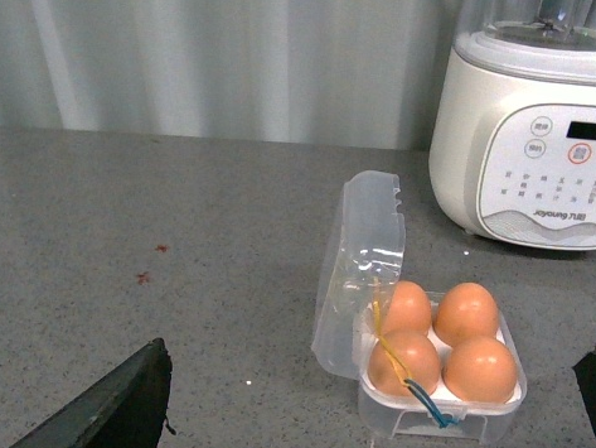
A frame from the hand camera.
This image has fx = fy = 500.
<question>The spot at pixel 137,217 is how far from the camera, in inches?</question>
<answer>The depth of the spot at pixel 137,217 is 20.6 in.</answer>
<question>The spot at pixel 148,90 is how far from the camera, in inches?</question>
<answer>The depth of the spot at pixel 148,90 is 27.3 in.</answer>
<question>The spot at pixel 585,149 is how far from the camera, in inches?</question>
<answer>The depth of the spot at pixel 585,149 is 15.5 in.</answer>
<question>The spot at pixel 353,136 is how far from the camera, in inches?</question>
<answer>The depth of the spot at pixel 353,136 is 27.1 in.</answer>
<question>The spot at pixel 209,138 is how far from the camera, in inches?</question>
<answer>The depth of the spot at pixel 209,138 is 28.3 in.</answer>
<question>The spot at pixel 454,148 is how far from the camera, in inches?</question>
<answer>The depth of the spot at pixel 454,148 is 17.8 in.</answer>
